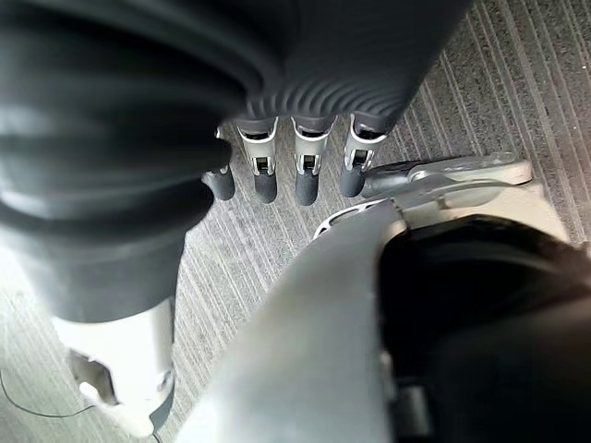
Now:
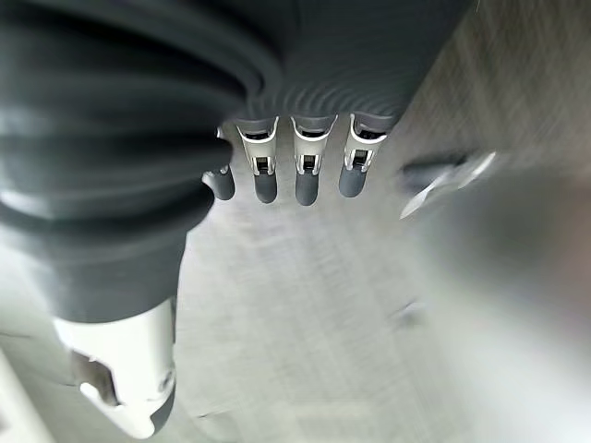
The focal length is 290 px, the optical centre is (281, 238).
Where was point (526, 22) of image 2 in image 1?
[461, 36]
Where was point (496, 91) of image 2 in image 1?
[440, 103]
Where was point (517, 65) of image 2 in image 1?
[457, 76]
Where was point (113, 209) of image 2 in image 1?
on the gripper
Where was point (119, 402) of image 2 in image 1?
on the gripper
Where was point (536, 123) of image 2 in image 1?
[480, 129]
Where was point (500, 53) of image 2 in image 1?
[439, 68]
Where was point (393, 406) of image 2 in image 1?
hidden
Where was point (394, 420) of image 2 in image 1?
hidden
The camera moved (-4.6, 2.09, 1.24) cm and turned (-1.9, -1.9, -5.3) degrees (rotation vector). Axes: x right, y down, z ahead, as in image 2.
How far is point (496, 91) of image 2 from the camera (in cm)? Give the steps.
Match in image 1: (440, 103)
Lens distortion: small
Corrected for the turn = (440, 103) rotated by (1.9, 1.9, 5.3) degrees = (468, 105)
Shift in x = 468 - 496 = -28 px
Pixels from centre = 468 - 281 = 187 px
Depth = (focal length * move right - pixels from centre * move ahead) / shift = (290 * (-4.6) - 187 * 1.24) / (-28) = (-1334 - 231.88) / (-28) = -1565.88 / (-28) = 55.9 cm
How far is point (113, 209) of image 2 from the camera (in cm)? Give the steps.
Match in image 1: it moves with the camera, so can't triangulate
Depth ≈ 4.8 cm
